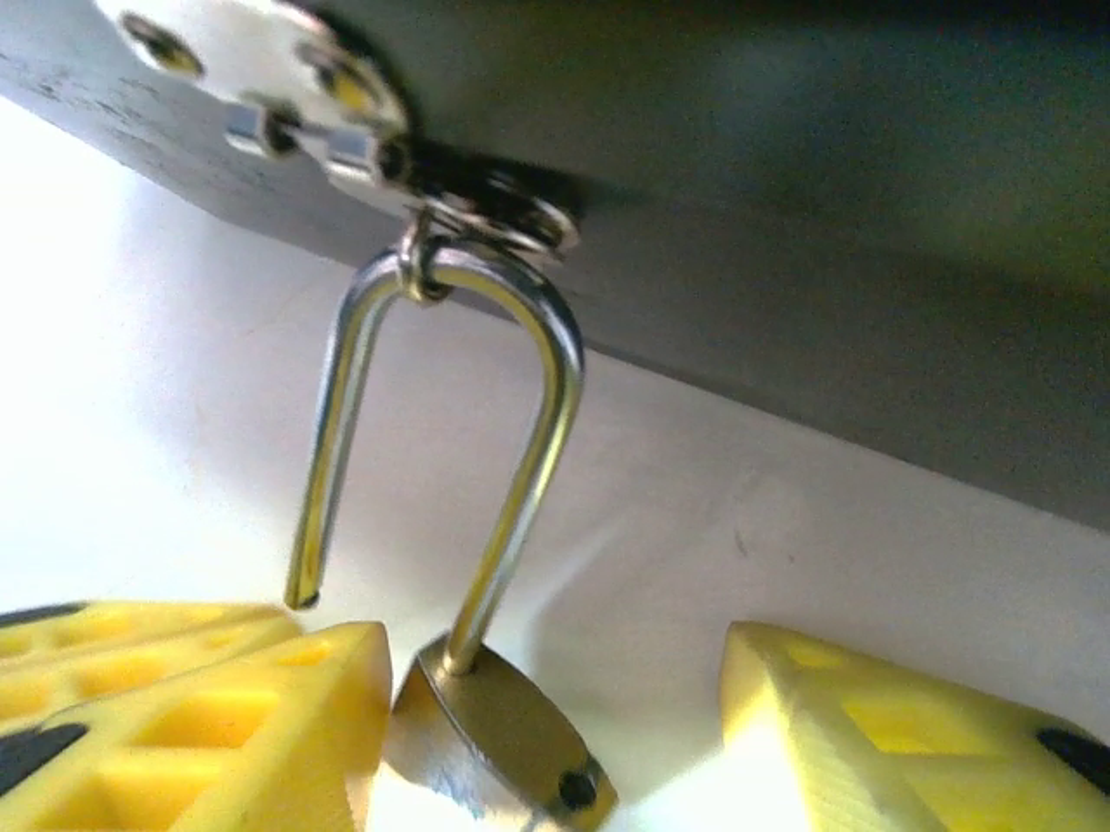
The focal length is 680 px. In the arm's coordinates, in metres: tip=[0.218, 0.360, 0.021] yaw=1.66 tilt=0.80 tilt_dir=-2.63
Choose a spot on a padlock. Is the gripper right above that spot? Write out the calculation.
Padlock: at (476, 735)
Spot straight below the gripper: (561, 659)
Gap right in the picture ≈ -0.005 m
Gap up in the picture ≈ -0.008 m
Picture right, in the arm's axes = (cos(yaw), sin(yaw)) = (cos(1.66), sin(1.66)) = (-0.089, 0.996)
Picture up, in the arm's axes = (-sin(yaw), cos(yaw)) = (-0.996, -0.089)
Move = gap right · picture right + gap up · picture up = -0.005 · (-0.089, 0.996) + (-0.008) · (-0.996, -0.089) = (0.008, -0.004) m
Target = tip + move = (0.218, 0.360) + (0.008, -0.004) = (0.226, 0.356) m
Length of the move = √(0.008² + (-0.004)²) = 0.009 m
Lined up (within 0.02 m)? 0.009 < 0.02, so yes
